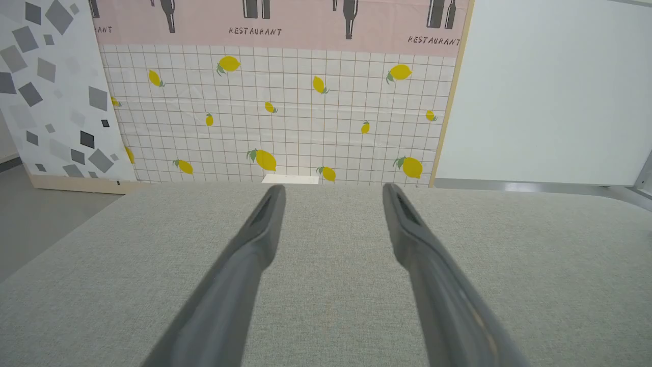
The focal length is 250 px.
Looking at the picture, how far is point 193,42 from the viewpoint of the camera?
2.725 feet

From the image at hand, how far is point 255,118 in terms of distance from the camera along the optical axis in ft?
3.08

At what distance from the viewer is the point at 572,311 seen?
0.24 m

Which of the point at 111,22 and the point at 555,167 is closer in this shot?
the point at 111,22

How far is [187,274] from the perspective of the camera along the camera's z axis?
0.914ft

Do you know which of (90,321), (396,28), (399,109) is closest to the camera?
(90,321)

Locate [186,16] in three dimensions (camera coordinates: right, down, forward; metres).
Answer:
(-0.451, -0.516, 0.795)

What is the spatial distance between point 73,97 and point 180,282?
3.676 ft

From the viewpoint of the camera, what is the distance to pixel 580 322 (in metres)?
0.23

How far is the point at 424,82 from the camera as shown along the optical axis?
34.12 inches

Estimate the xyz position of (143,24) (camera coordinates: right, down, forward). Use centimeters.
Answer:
(-60.4, -50.3, 80.7)

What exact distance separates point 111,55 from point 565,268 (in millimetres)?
1312

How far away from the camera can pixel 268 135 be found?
970 millimetres

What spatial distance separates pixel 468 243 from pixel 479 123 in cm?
94.4

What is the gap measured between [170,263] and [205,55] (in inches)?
31.11

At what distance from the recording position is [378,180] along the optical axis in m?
1.03

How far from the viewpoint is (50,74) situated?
877mm

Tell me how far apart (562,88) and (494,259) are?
115.5 cm

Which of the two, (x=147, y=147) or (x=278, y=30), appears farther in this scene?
(x=147, y=147)

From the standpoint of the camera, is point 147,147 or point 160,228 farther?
point 147,147

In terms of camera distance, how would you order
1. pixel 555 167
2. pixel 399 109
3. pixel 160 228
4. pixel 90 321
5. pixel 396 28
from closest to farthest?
pixel 90 321, pixel 160 228, pixel 396 28, pixel 399 109, pixel 555 167

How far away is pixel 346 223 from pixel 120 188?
1.21m

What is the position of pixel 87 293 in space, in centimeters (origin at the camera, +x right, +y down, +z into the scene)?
(-25.4, 12.8, 25.3)
